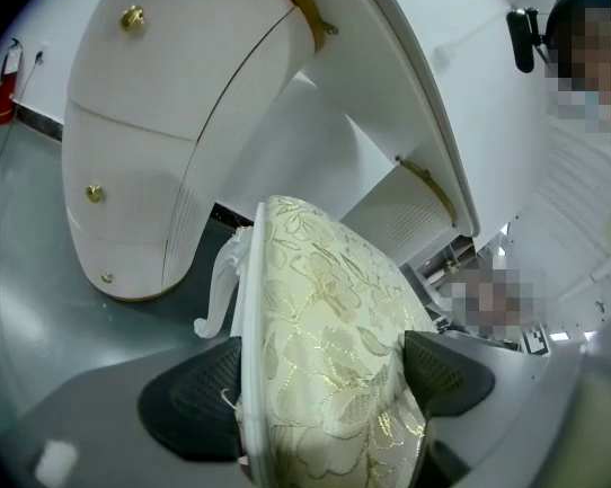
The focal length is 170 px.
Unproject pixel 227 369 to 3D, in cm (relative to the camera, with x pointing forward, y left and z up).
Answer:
(5.7, 3.4, -5.1)

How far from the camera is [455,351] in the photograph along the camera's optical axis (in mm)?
44

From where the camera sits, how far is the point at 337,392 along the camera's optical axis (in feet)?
0.171

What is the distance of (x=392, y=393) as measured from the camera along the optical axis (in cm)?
6.0

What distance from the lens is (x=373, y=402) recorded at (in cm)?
5.4

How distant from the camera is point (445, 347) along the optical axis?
1.94 inches

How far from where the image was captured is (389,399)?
2.26 inches

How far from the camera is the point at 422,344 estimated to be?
6.1cm

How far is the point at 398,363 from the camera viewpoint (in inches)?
2.84

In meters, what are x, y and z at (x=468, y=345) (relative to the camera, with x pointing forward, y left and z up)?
(0.046, -0.068, -0.042)

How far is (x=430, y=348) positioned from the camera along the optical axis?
5.5 cm
